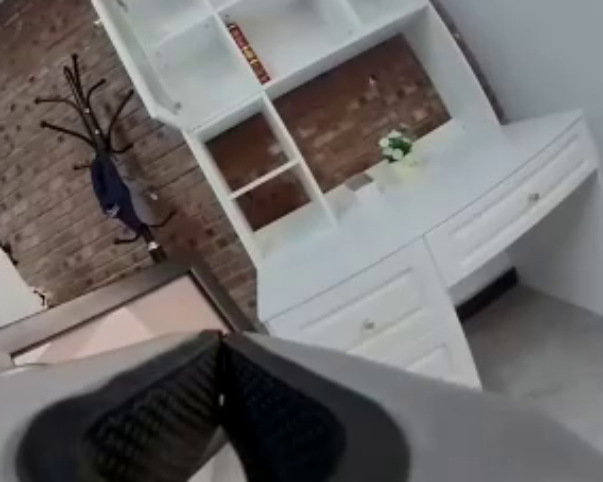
Is it the case that the spot at [412, 60] is closer to the camera than the spot at [122, 213]? Return a boolean.

false

what is distance of the spot at [3, 200] to the camera
Report lengths in feet. Roughly is fine.

4 feet.

Find the distance between the spot at [115, 243] and the camera. Report lengths in feet. Roughly is fine.

Estimated at 4 feet.

Camera-to-spot at [345, 202] range? Report lengths in feet. Roughly is fine.

Depth: 4 feet.

Measure the spot at [412, 60] to the spot at [122, 213], straight line. Report lengths in feet. Roughly is fine.

The distance is about 5 feet.

From the camera, how far is the spot at [64, 198]? Report lengths in feet. Roughly is fine.

Depth: 4 feet.

